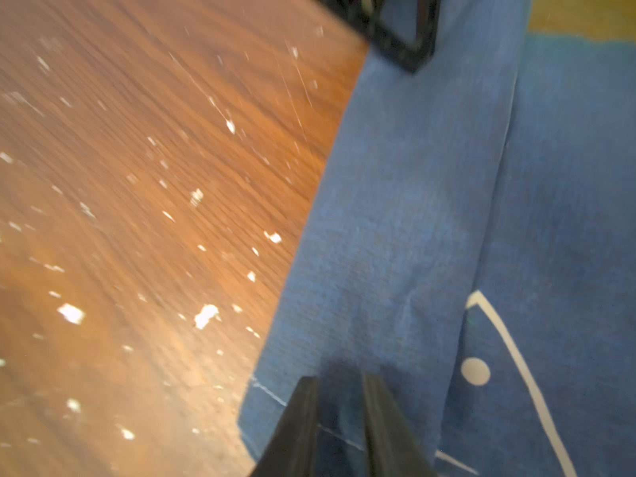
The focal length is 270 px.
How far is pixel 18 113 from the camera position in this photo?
20.6cm

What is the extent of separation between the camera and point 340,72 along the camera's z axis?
179 mm

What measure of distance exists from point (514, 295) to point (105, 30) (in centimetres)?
33.3

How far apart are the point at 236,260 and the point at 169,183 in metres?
0.069

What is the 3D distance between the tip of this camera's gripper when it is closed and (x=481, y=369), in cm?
7.4

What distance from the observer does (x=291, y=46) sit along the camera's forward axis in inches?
7.50

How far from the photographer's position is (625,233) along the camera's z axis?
0.401 feet

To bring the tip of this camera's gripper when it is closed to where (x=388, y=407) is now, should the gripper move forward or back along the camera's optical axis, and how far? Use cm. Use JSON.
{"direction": "back", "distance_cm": 2.0}

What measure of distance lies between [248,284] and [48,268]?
0.132 metres

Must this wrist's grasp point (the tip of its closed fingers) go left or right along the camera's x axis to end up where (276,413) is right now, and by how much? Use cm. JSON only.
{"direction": "left", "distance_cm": 2.0}

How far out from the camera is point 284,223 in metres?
0.158

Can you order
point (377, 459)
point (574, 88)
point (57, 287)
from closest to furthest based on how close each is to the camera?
point (377, 459), point (574, 88), point (57, 287)

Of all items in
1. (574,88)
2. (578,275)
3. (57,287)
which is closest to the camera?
(578,275)

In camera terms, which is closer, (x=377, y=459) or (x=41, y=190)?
(x=377, y=459)

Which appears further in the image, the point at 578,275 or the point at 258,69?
the point at 258,69

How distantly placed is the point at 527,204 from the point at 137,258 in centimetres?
21.7

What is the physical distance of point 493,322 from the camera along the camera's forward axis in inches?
4.77

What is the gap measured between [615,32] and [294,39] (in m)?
0.207

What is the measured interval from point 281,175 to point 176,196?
0.069 m

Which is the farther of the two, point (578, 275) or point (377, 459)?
point (578, 275)

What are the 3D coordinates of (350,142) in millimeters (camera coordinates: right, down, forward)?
(18, -50, 150)

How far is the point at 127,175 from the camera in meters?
0.180

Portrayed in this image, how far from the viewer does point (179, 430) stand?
140 millimetres

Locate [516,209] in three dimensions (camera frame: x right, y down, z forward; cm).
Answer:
(9.8, -1.3, 13.0)

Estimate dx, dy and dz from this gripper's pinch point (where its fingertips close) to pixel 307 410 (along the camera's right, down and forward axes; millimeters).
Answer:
(-4, -5, -18)

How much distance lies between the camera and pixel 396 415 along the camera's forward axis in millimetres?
73

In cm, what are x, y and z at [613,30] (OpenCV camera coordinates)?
(18.8, -12.4, 16.8)
